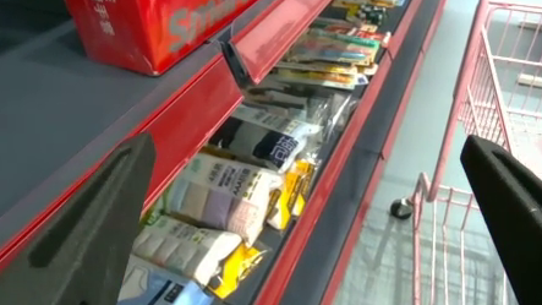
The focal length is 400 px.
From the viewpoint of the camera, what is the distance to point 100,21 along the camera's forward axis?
26.5 cm

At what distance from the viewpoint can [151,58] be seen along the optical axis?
261 mm

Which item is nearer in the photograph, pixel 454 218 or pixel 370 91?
pixel 370 91

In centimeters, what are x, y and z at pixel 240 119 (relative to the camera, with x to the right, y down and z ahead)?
(-5.7, -6.0, 75.8)

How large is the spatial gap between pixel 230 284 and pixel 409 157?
1071mm

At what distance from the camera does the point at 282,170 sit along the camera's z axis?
0.68m

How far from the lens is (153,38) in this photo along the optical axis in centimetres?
25.4

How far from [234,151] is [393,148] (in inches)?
37.83

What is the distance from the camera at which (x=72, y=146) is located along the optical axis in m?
0.23

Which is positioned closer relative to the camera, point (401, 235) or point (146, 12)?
point (146, 12)

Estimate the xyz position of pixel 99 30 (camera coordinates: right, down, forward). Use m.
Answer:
(-0.112, -0.080, 0.270)

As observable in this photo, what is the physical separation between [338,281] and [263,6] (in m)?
0.87

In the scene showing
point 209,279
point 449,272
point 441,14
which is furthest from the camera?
point 441,14

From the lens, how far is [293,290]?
3.282ft

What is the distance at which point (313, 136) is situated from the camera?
74.7cm

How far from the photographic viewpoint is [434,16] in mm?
2074

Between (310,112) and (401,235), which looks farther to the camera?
(401,235)

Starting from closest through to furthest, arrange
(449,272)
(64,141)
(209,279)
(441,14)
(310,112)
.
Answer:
(64,141) < (209,279) < (310,112) < (449,272) < (441,14)

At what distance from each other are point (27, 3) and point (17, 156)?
24.8cm

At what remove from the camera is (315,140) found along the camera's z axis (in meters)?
0.75

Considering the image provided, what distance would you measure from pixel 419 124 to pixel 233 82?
146.7cm

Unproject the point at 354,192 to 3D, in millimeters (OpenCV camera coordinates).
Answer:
(257, 127, 1250)

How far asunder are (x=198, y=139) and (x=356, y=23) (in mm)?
1083
